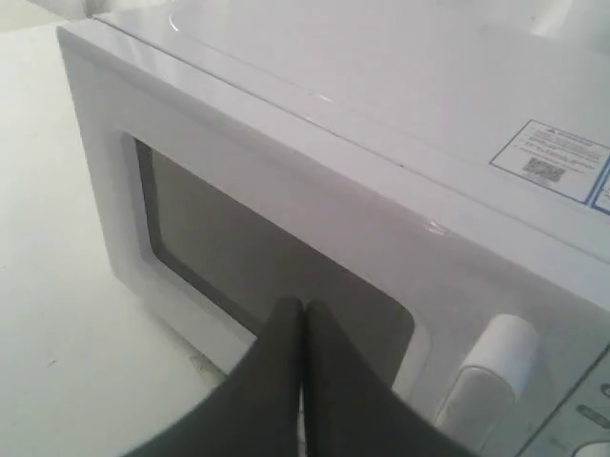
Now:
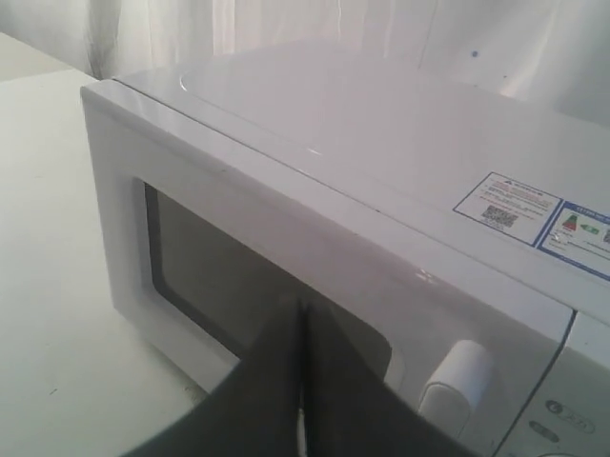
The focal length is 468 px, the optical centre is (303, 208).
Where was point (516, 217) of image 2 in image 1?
[563, 171]
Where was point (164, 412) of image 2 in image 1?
[168, 382]
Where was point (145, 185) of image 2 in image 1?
[136, 141]
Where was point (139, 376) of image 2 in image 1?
[141, 344]
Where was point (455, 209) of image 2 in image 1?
[491, 163]
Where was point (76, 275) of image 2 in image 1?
[74, 240]
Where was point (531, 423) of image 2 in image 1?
[580, 407]
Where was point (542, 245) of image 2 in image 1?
[595, 202]
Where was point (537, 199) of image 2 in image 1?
[585, 150]
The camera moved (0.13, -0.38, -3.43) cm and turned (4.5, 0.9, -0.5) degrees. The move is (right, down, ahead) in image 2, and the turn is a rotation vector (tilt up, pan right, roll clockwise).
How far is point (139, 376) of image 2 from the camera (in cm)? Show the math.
Same point in image 1: (141, 344)
Lens distortion: small
Without the rotation = (141, 344) rotated by (-4.5, -0.9, 0.5) degrees = (127, 384)
Parallax in x = 127 - 139 = -12 px
Pixels from centre = 127 - 303 = -176 px
Depth = (focal length × move right - pixels from centre × move ahead) / parallax = (468 × 0.13 - (-176) × (-3.43)) / (-12) = (60.84 - 603.68) / (-12) = -542.84 / (-12) = 45.2 cm
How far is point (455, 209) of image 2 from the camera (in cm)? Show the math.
Same point in image 1: (491, 163)
Lens distortion: small
Without the rotation = (491, 163) rotated by (-4.5, -0.9, 0.5) degrees = (482, 202)
Parallax in x = 482 - 455 = 27 px
Pixels from centre = 482 - 303 = 179 px
Depth = (focal length × move right - pixels from centre × move ahead) / parallax = (468 × 0.13 - 179 × (-3.43)) / 27 = (60.84 - (-613.97)) / 27 = 674.81 / 27 = 25.0 cm
